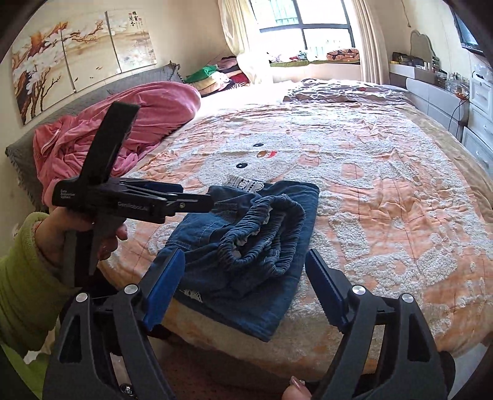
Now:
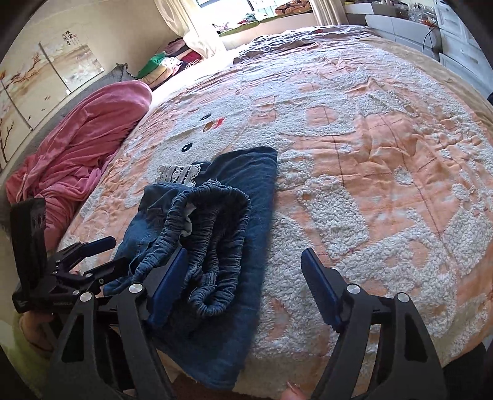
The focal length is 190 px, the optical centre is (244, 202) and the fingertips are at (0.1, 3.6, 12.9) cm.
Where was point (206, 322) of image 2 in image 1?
[263, 284]
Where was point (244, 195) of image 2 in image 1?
[302, 209]
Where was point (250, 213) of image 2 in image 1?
[304, 221]
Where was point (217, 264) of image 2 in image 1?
[280, 246]
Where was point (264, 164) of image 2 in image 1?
[312, 195]
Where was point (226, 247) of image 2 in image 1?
[286, 238]
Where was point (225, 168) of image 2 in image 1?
[285, 190]
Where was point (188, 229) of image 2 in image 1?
[266, 220]
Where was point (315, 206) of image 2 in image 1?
[339, 229]
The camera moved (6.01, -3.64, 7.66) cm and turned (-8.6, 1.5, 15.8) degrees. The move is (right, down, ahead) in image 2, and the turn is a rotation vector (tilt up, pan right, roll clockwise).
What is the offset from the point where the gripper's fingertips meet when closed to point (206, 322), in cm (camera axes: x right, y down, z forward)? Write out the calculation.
In image 1: (263, 284)
Lens distortion: too large to triangulate
Estimated depth ≈ 11.5 cm
Right of the camera ≈ -2.7 cm
Down from the camera ≈ 8.7 cm
From the fingertips = (right, down, depth) - fingertips = (-2.7, 8.7, 11.5) - (0.1, 3.6, 12.9) = (-2.8, 5.1, -1.4) cm
Between the fingers? no
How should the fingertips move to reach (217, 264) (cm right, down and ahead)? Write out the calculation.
In image 1: (280, 246)
Lens distortion: small
Corrected for the turn = (280, 246) rotated by (8.6, -1.5, -15.8) degrees = (281, 207)
Parallax in x = 281 - 217 = 64 px
Pixels from centre = 281 - 244 = 37 px
Depth = (focal length × move right - pixels from centre × move ahead) / parallax = (190 × 6.01 - 37 × 7.66) / 64 = (1141.9 - 283.42) / 64 = 858.48 / 64 = 13.4 cm
Right of the camera ≈ -2.0 cm
Down from the camera ≈ 4.6 cm
From the fingertips = (right, down, depth) - fingertips = (-2.0, 4.6, 13.4) - (0.1, 3.6, 12.9) = (-2.1, 1.0, 0.5) cm
Between the fingers? maybe
